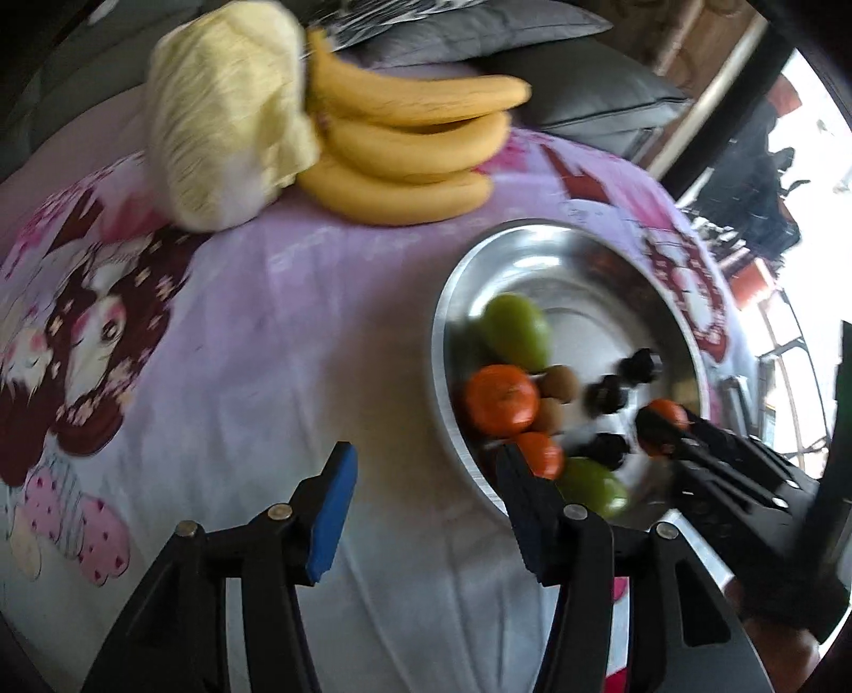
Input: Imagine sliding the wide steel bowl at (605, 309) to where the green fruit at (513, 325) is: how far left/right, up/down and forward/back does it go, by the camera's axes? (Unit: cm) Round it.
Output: 10 cm to the left; 2 cm down; 6 cm back
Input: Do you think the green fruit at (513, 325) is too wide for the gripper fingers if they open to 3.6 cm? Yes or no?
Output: yes
